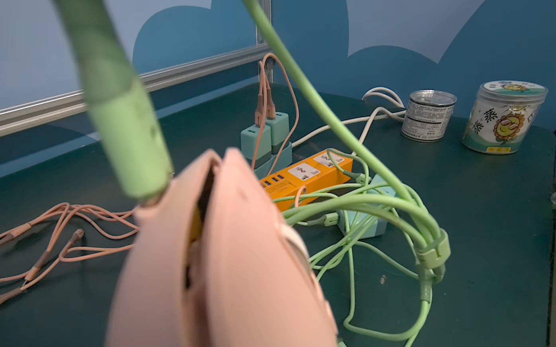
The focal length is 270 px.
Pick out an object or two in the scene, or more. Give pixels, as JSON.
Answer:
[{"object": "mouse", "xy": [222, 289]}, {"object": "green plug", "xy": [128, 140]}]

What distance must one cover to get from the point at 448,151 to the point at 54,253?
1.839 feet

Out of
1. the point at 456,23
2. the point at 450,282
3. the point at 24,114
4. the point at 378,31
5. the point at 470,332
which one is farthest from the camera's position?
the point at 378,31

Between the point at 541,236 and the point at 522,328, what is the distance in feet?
0.435

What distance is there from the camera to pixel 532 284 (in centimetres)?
24.4

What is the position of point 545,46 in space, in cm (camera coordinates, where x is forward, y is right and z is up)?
(52.0, 46.3, 20.1)

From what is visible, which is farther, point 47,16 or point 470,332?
point 47,16

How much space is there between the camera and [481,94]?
0.441 meters

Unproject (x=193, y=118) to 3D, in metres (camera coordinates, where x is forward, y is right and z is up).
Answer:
(0.577, -0.179, 0.103)

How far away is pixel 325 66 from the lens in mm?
751

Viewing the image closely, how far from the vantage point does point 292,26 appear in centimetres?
76.6

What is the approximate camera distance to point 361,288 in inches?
9.40

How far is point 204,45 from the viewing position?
69.8 cm

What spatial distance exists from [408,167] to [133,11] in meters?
0.581

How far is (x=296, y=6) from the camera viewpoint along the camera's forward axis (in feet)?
2.440

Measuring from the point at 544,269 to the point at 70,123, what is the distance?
699mm

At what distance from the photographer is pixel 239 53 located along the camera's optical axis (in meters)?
0.710

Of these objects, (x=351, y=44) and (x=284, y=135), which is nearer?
(x=284, y=135)
